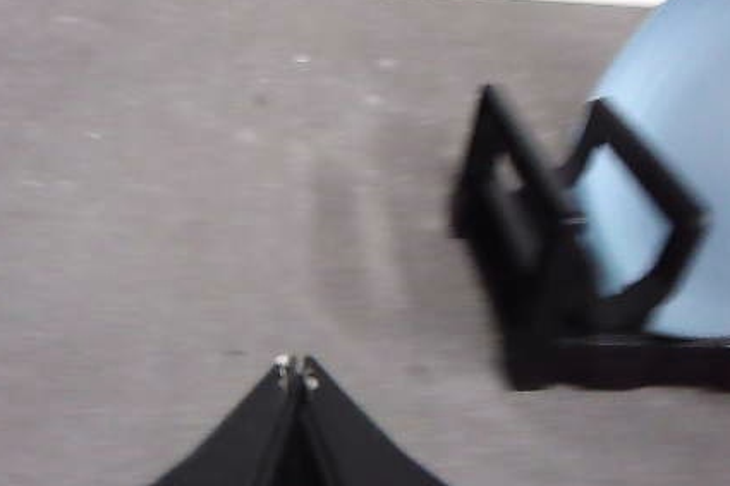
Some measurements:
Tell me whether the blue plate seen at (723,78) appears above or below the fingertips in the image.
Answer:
Above
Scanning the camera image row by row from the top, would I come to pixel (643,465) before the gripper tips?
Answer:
No
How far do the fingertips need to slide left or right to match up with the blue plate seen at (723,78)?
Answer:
Right: 19.6 centimeters
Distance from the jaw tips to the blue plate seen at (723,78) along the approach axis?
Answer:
24.5 centimeters
